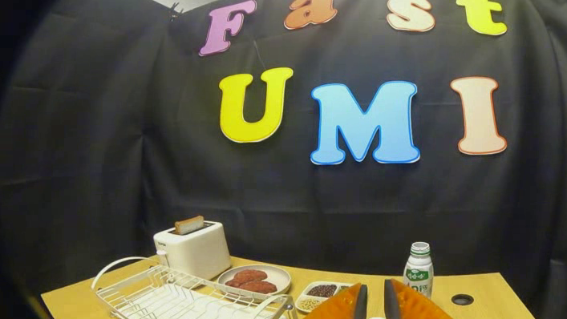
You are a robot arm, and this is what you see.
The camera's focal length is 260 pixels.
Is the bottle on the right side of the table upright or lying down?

Upright.

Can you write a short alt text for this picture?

A wooden table with a toaster, a wire rack, dishes of food and a bottle stands before a black backdrop with colourful letters.

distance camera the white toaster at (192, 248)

about 0.637 m

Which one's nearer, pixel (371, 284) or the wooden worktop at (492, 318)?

the wooden worktop at (492, 318)

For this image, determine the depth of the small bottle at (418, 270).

about 0.390 m

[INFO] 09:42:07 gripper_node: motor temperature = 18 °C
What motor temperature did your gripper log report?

18 °C.

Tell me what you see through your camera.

I see orange gripper fingers at the bottom edge, a table holding several kitchen items and food, and a dark curtain behind it decorated with large bright letters.

